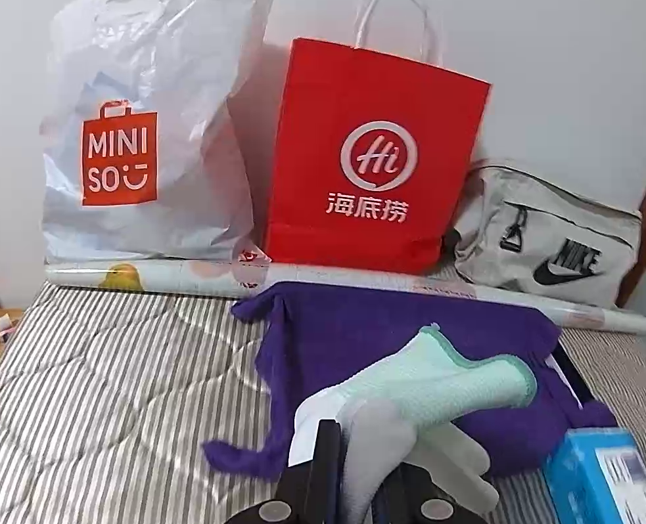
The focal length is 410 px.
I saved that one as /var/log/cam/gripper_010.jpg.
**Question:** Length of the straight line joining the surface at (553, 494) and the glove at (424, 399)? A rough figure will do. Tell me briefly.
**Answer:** Just about 271 millimeters.

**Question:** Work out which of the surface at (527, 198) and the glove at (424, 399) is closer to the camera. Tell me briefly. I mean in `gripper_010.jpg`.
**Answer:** Pretty sure it's the glove at (424, 399).

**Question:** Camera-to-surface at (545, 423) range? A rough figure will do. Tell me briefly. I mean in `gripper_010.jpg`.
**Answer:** Close to 340 millimeters.

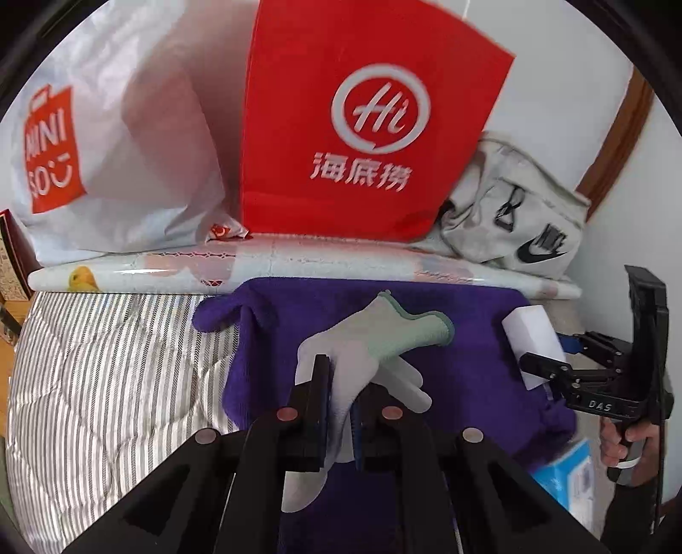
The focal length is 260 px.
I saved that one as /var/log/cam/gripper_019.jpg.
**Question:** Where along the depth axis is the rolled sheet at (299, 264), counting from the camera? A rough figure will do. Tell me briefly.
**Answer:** Approximately 214 millimeters.

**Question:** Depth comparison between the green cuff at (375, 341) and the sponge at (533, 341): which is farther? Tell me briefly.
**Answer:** That would be the sponge.

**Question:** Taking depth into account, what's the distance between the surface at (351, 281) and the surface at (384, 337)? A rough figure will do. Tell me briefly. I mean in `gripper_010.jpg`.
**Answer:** About 70 millimeters, straight-line.

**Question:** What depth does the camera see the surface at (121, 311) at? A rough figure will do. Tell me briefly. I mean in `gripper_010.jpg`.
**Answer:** 392 millimeters, roughly.

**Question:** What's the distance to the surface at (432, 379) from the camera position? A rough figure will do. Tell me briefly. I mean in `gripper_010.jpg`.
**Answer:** 133 millimeters.

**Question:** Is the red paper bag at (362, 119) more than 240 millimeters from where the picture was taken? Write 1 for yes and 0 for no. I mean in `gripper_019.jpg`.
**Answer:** 0

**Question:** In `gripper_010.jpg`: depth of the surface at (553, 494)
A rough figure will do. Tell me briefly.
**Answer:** Somewhere near 266 millimeters.

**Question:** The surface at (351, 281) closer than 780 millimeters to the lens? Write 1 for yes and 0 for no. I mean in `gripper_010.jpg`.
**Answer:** 1

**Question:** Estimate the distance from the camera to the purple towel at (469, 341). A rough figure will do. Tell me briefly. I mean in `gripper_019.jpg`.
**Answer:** About 253 millimeters.

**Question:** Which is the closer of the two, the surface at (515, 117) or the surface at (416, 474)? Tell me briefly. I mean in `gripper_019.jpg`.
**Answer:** Looks like the surface at (416, 474).

